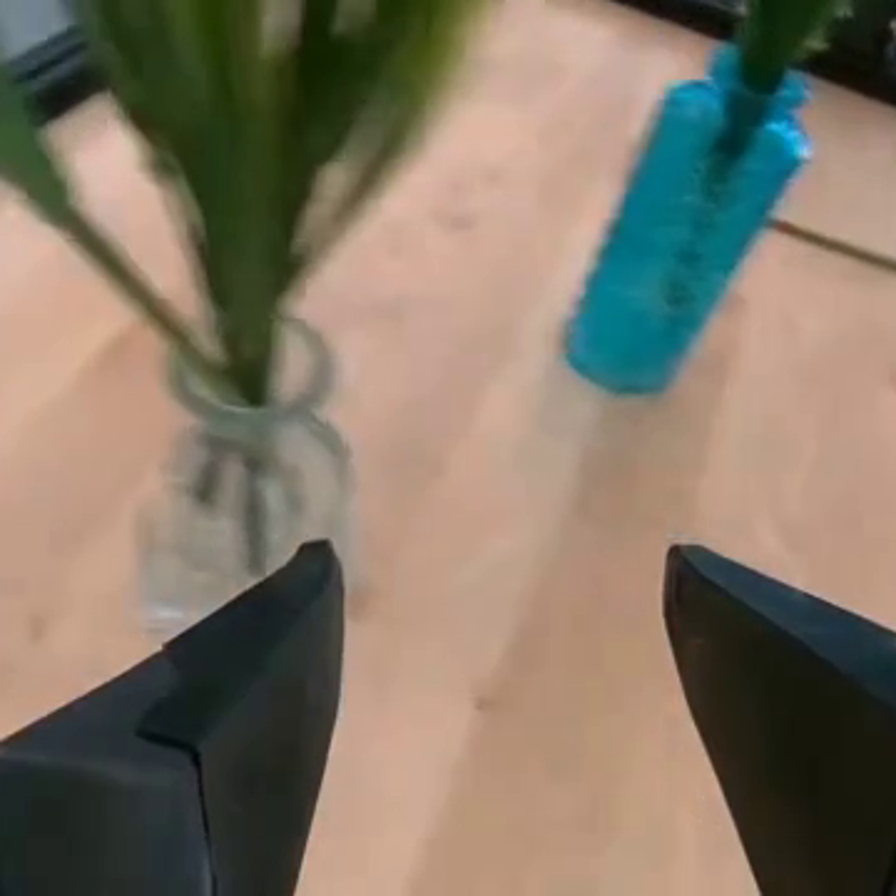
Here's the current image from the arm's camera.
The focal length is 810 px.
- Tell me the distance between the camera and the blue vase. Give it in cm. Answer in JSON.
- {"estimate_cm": 26.5}
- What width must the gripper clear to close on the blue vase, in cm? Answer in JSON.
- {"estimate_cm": 4.9}
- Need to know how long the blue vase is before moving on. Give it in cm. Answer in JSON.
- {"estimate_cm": 12.5}
